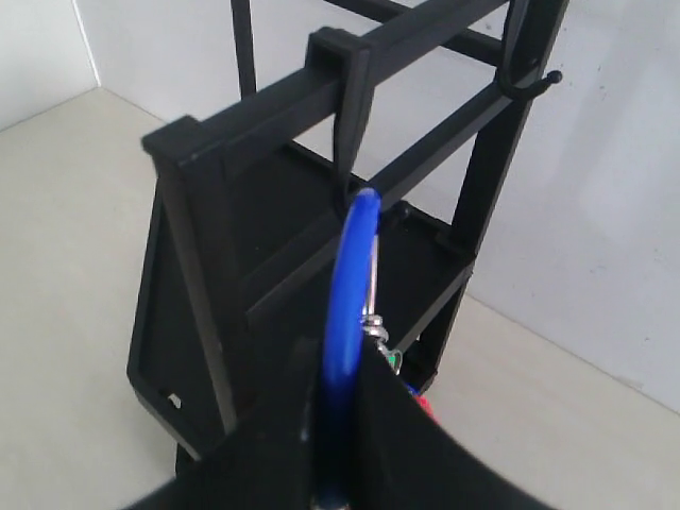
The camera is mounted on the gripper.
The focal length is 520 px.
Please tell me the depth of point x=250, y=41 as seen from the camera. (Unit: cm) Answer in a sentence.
The depth of point x=250, y=41 is 41.1 cm.

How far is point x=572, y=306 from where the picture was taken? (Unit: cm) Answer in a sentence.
Point x=572, y=306 has a depth from the camera of 48.5 cm.

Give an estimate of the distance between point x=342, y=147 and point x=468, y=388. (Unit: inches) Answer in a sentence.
Measured point to point, point x=342, y=147 and point x=468, y=388 are 15.7 in apart.

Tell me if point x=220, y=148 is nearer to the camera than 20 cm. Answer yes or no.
yes

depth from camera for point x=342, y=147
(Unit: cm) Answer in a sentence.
From the lens, point x=342, y=147 is about 14.7 cm away.

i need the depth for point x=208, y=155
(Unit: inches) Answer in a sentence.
Point x=208, y=155 appears at a camera distance of 4.3 in.

